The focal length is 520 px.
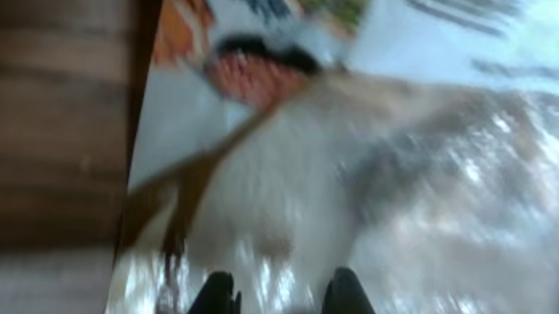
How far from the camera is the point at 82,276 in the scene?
97 millimetres

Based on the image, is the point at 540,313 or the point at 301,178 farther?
the point at 540,313

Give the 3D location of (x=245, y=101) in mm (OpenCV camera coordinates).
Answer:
(-6, -9, 84)

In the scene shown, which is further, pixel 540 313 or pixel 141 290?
pixel 540 313

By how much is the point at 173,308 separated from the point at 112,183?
0.084 feet

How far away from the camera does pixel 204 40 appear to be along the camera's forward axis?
7.8cm

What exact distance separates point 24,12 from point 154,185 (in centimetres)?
3.5

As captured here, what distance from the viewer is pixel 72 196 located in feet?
0.292

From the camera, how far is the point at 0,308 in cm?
9.2

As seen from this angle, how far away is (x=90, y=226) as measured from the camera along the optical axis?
93mm

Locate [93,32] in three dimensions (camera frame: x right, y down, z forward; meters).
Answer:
(-0.029, -0.020, 0.079)

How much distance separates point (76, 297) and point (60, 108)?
3.8 centimetres

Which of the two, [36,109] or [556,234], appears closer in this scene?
[36,109]

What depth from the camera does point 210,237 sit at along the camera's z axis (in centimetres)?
9.2

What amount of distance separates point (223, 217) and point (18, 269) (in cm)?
3.7

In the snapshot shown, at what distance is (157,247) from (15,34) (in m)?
0.043

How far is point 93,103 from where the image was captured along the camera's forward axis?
84 millimetres

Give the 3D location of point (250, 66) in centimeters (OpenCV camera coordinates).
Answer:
(-0.5, -1.4, 8.1)

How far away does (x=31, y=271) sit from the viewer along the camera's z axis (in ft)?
0.300

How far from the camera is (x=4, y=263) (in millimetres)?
89

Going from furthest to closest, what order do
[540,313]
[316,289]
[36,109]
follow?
[540,313] > [316,289] > [36,109]

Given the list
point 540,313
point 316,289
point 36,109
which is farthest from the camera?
point 540,313
